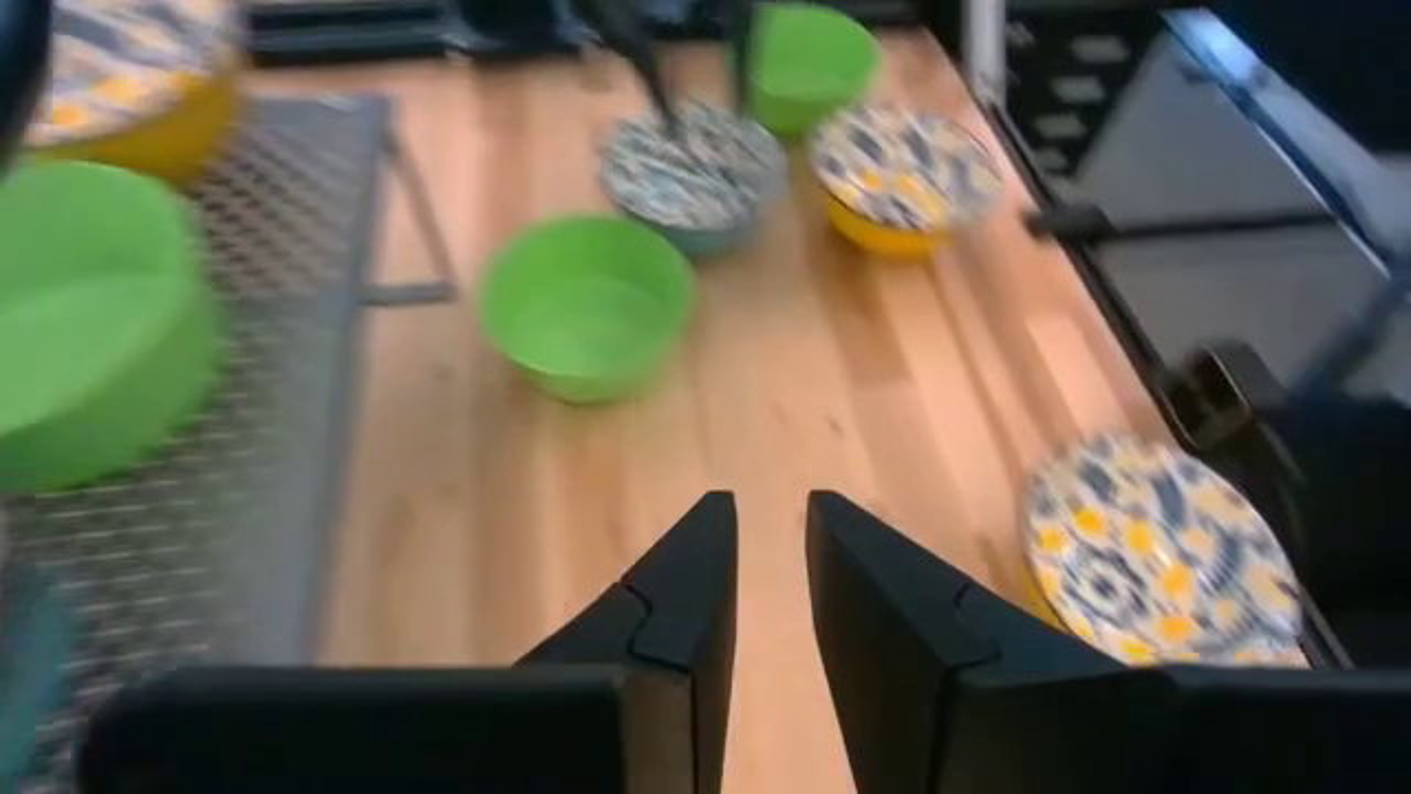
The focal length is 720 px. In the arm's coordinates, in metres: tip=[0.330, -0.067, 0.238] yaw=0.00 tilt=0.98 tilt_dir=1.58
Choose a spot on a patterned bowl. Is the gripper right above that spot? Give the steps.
Patterned bowl: pixel (1158, 563)
Spot straight below the gripper: (746, 788)
Gap right in the image ≈ 0.211 m
Gap up in the image ≈ 0.098 m
Image right, in the arm's axes = (cos(yaw), sin(yaw)) = (cos(0.00), sin(0.00)) = (1.000, 0.000)
Image up, in the arm's axes = (-sin(yaw), cos(yaw)) = (0.000, 1.000)
Move = gap right × image right + gap up × image up = 0.211 × (1.000, 0.000) + 0.098 × (0.000, 1.000) = (0.211, 0.098) m
Goal = tip + move = (0.330, -0.067) + (0.211, 0.098) = (0.541, 0.031) m
Length of the move = √(0.211² + 0.098²) = 0.233 m
Lined up (within 0.02 m)? 0.233 ≥ 0.02, so no
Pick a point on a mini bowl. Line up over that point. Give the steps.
Mini bowl: pixel (589, 279)
Spot straight below the gripper: (746, 788)
Gap right in the image ≈ -0.091 m
Gap up in the image ≈ 0.283 m
Image right, in the arm's axes = (cos(yaw), sin(yaw)) = (cos(0.00), sin(0.00)) = (1.000, 0.000)
Image up, in the arm's axes = (-sin(yaw), cos(yaw)) = (0.000, 1.000)
Move = gap right × image right + gap up × image up = -0.091 × (1.000, 0.000) + 0.283 × (0.000, 1.000) = (-0.091, 0.283) m
Goal = tip + move = (0.330, -0.067) + (-0.091, 0.283) = (0.239, 0.216) m
Length of the move = √((-0.091)² + 0.283²) = 0.297 m
Lined up before the move (within 0.02 m)? 0.297 ≥ 0.02, so no
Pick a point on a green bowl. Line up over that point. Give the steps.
Green bowl: pixel (67, 331)
Spot straight below the gripper: (746, 788)
Gap right in the image ≈ -0.244 m
Gap up in the image ≈ 0.122 m
Image right, in the arm's axes = (cos(yaw), sin(yaw)) = (cos(0.00), sin(0.00)) = (1.000, 0.000)
Image up, in the arm's axes = (-sin(yaw), cos(yaw)) = (0.000, 1.000)
Move = gap right × image right + gap up × image up = -0.244 × (1.000, 0.000) + 0.122 × (0.000, 1.000) = (-0.244, 0.122) m
Goal = tip + move = (0.330, -0.067) + (-0.244, 0.122) = (0.086, 0.055) m
Length of the move = √((-0.244)² + 0.122²) = 0.273 m
Lined up before the move (within 0.02 m)? 0.273 ≥ 0.02, so no
